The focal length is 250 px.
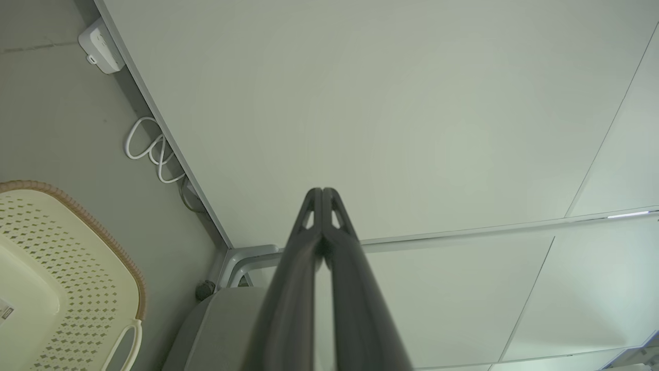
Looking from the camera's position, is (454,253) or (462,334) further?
(462,334)

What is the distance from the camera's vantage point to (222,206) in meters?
0.808

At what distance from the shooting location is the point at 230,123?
641 millimetres

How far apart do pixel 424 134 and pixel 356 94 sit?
0.210 meters

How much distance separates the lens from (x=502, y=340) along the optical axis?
49.95 inches

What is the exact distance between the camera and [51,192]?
0.997 feet

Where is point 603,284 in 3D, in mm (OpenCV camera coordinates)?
(1141, 441, 965)

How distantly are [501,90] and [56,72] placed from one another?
946 millimetres

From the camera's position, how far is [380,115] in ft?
2.041

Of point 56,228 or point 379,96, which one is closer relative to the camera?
point 56,228

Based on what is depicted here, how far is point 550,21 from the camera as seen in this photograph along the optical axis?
19.42 inches

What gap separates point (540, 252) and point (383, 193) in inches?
25.90

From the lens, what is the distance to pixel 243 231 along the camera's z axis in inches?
34.46

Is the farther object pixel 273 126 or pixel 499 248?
pixel 499 248

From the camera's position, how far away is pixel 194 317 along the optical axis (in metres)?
0.655

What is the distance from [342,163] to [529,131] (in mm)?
494

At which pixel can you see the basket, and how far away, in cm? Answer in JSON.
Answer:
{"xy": [77, 288], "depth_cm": 41.0}

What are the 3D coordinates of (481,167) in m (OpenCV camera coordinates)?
(0.434, -0.029, 0.702)
